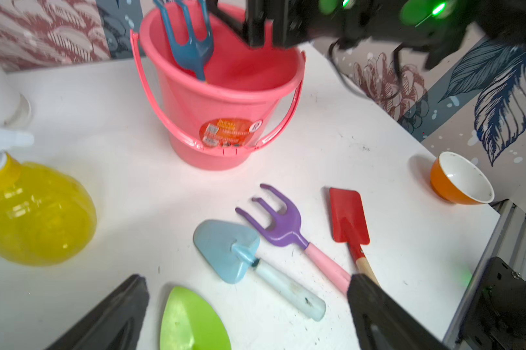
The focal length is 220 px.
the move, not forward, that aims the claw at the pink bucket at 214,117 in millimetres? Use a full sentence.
The alignment correction needed for the pink bucket in the end effector's frame is 40 millimetres to the left and 12 millimetres up.

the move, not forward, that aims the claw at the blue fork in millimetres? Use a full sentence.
The alignment correction needed for the blue fork in the end effector's frame is 83 millimetres to the left and 71 millimetres up.

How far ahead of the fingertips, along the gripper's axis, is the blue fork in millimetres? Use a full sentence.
For the fingertips to be even with the blue fork, the arm must advance 295 millimetres.

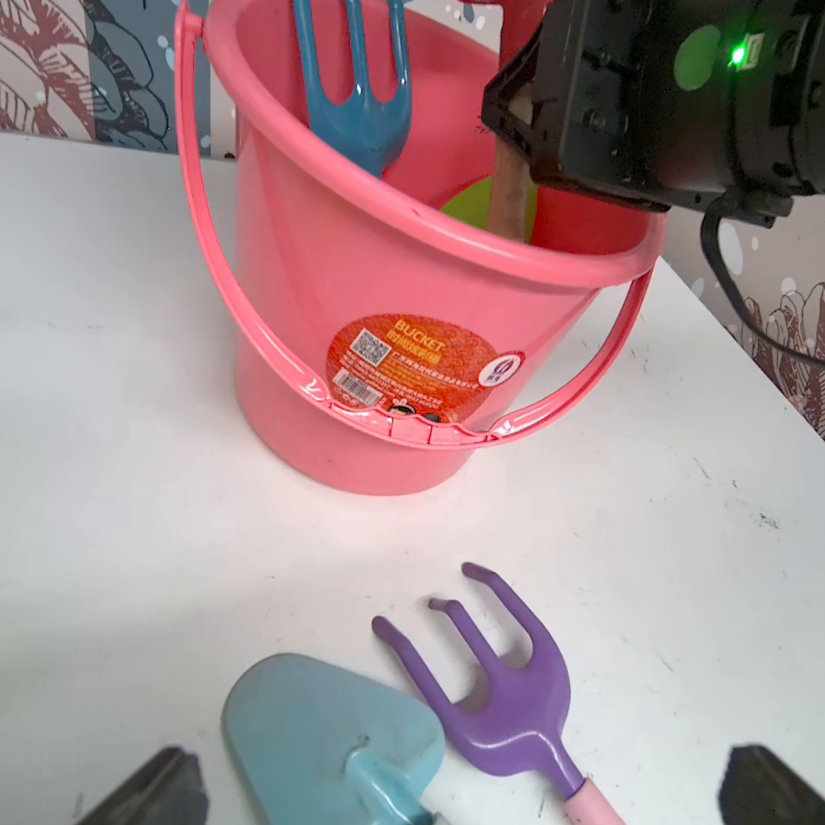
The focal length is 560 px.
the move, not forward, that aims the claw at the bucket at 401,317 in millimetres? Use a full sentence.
The alignment correction needed for the bucket in the end effector's frame is 25 millimetres to the left and 33 millimetres up.

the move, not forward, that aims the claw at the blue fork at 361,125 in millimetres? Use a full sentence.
The alignment correction needed for the blue fork at 361,125 in the end effector's frame is 54 millimetres to the left and 97 millimetres up.

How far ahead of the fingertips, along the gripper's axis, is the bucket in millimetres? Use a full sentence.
For the fingertips to be even with the bucket, the arm must advance 150 millimetres.

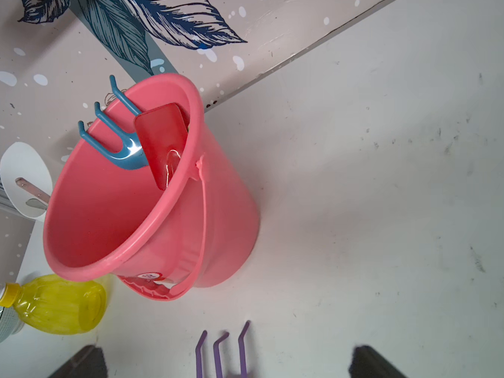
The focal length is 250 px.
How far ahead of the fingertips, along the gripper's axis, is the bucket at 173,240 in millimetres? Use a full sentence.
For the fingertips to be even with the bucket at 173,240, the arm must advance 125 millimetres.

